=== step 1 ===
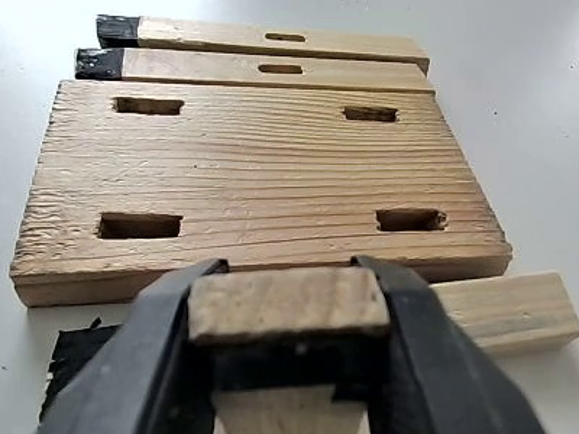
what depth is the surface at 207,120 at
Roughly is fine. approx. 257 mm
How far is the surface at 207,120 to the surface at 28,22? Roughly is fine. approx. 185 mm
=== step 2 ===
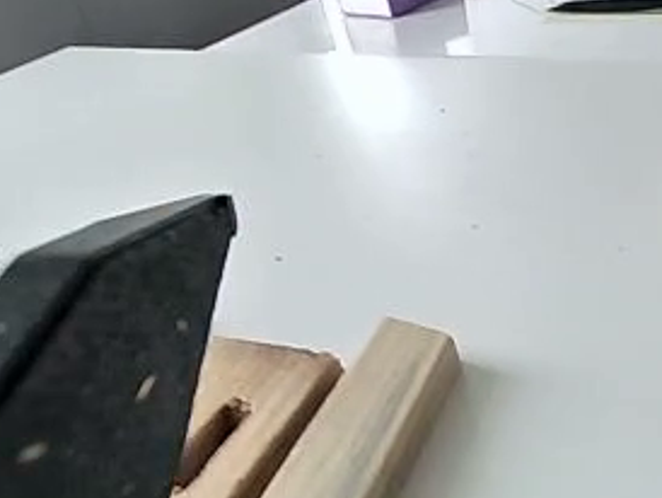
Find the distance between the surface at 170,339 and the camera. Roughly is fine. approx. 92 mm
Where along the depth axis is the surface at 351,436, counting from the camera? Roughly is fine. approx. 263 mm
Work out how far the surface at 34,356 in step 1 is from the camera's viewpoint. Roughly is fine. approx. 186 mm
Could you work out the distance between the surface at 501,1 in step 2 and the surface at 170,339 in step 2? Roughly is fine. approx. 714 mm
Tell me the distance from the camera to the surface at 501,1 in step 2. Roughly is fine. approx. 726 mm
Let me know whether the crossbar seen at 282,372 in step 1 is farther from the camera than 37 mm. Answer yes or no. yes
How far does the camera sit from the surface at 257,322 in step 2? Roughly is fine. approx. 379 mm
